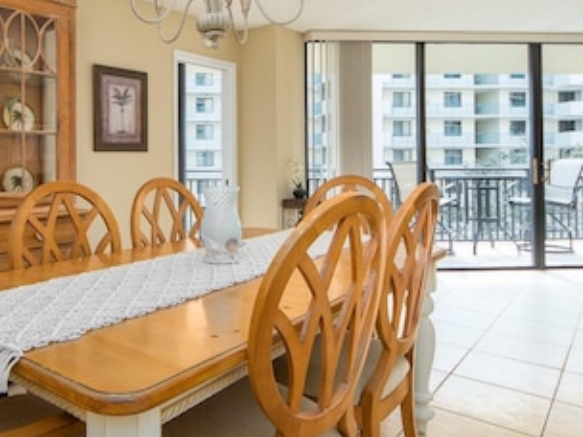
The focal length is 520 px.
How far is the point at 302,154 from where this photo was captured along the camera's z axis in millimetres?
4924

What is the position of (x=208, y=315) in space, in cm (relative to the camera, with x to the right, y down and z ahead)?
(-22, 23, 133)

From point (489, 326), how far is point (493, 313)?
344 millimetres

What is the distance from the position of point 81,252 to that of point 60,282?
0.53 meters

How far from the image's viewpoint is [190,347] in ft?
3.62

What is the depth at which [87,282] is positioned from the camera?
1548 millimetres

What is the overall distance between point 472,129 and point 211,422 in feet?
16.0

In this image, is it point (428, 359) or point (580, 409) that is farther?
point (580, 409)

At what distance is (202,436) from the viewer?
4.23ft

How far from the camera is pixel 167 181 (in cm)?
243

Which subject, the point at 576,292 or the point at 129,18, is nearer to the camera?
the point at 129,18

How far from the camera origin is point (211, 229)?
1806mm

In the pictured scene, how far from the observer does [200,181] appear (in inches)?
225

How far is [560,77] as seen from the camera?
18.0 ft

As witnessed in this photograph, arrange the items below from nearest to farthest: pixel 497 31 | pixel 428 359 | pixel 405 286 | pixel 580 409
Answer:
pixel 405 286, pixel 428 359, pixel 580 409, pixel 497 31

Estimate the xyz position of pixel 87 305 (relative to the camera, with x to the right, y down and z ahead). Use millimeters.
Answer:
(-533, 219, 1320)

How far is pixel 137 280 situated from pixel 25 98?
160cm

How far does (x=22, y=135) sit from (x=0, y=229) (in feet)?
1.96

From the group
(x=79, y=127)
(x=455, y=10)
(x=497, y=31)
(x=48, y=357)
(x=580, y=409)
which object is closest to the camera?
(x=48, y=357)

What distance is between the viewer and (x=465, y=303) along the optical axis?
171 inches

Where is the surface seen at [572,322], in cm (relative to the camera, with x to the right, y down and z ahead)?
(181, 64, 397)

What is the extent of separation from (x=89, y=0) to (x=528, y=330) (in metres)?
3.59
